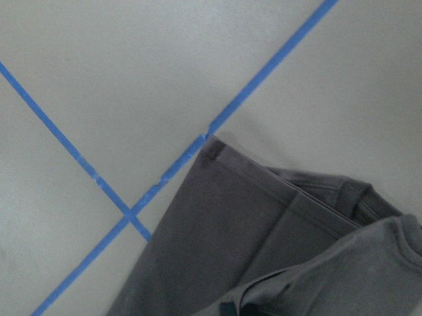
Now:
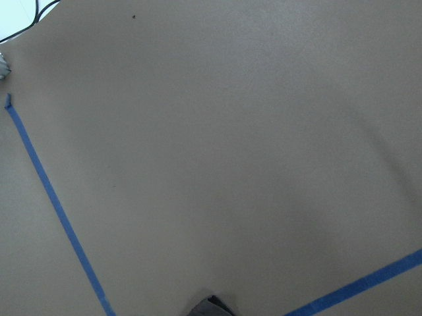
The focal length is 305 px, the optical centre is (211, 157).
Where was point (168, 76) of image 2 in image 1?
out of view
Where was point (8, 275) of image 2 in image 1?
out of view
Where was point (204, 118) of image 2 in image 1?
out of view
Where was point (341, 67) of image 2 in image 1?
out of view
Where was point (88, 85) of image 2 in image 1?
out of view
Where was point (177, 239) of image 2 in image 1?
[143, 95]
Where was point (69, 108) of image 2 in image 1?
[26, 14]
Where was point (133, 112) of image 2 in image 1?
out of view
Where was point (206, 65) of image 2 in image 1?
out of view
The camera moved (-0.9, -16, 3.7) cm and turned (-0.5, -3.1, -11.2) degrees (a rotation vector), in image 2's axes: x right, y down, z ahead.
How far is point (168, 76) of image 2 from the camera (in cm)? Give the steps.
In image 1: out of view, so can't triangulate
Depth by eye: about 30.3 cm
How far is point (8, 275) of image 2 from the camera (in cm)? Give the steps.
In image 1: out of view, so can't triangulate
Depth by eye: about 35.8 cm
